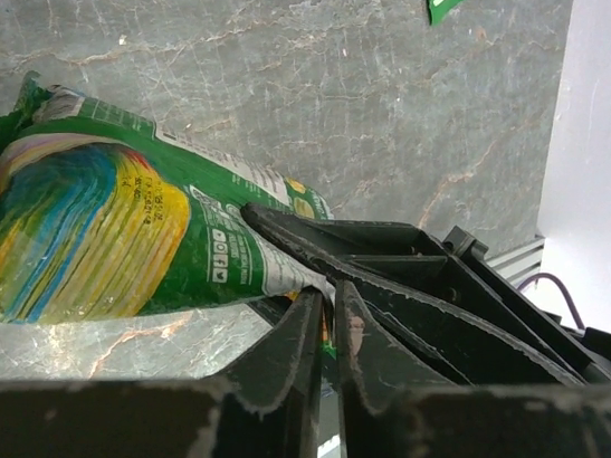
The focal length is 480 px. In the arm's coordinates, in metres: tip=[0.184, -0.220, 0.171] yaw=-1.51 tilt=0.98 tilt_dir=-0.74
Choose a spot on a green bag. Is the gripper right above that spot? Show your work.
Green bag: at (104, 234)
Spot straight below the gripper: (106, 210)
Offset right in the image ~ -0.056 m
Offset up in the image ~ 0.025 m (as if seen from straight overhead; perspective puts the point's pixel below the landing spot)
Image right, in the arm's axes = (cos(yaw), sin(yaw)) = (cos(-1.51), sin(-1.51)) = (0.061, -0.998)
Image up, in the arm's axes = (-sin(yaw), cos(yaw)) = (0.998, 0.061)
Move = offset right * image right + offset up * image up = -0.056 * (0.061, -0.998) + 0.025 * (0.998, 0.061) = (0.022, 0.057) m
Goal = tip + move = (0.184, -0.220) + (0.022, 0.057) = (0.206, -0.163) m
Distance to move = sqrt(0.022**2 + 0.057**2) = 0.061 m
Lined up (within 0.02 m)? 0.061 >= 0.02, so no
